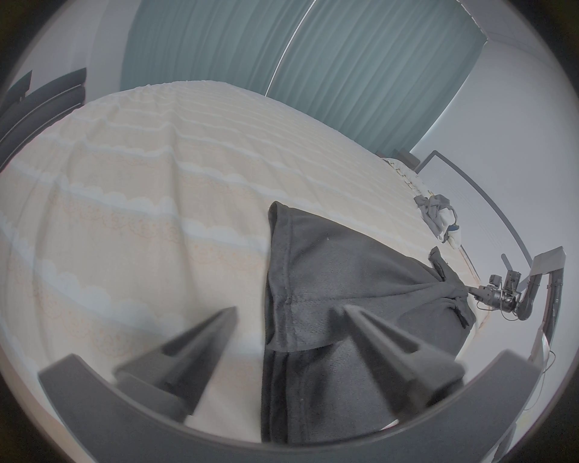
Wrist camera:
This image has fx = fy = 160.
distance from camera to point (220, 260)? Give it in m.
It's 0.11 meters away.
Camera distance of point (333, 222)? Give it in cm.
Approximately 19 centimeters.
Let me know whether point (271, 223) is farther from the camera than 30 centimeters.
no
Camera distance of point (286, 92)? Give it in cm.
111 centimeters.
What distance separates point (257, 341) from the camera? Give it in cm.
Its depth is about 9 centimeters.
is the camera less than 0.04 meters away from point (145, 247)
no
